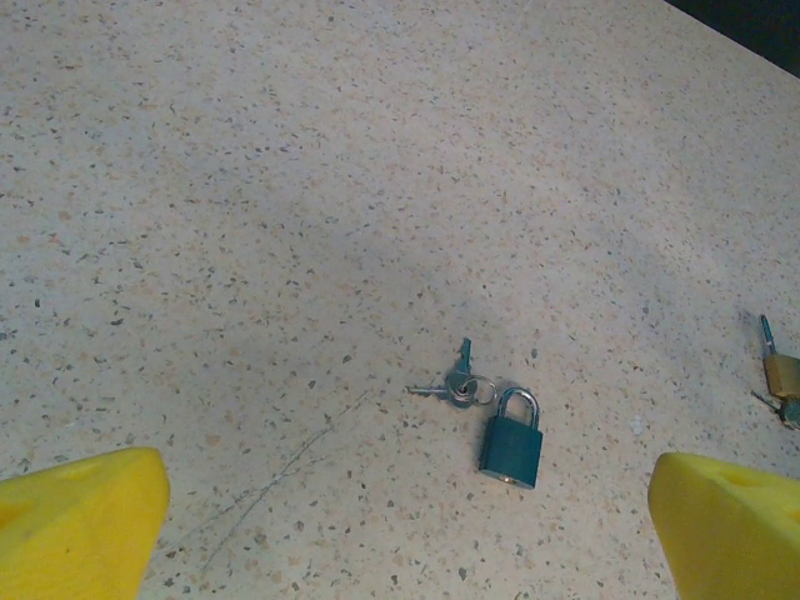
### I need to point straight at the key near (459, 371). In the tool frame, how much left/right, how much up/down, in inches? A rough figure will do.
1 in to the right; 2 in down.

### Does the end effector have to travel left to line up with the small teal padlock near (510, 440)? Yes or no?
No.

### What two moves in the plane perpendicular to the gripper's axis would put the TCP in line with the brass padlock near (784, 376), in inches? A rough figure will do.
9 in to the right; 4 in down.

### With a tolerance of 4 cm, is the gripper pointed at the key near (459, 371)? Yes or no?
No.

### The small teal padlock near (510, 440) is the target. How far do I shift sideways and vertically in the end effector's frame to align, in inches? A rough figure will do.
2 in to the right; 3 in down.

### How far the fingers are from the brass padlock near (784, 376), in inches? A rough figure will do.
11 in.

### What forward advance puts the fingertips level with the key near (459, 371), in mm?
116 mm.

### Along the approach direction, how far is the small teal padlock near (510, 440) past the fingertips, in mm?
92 mm.

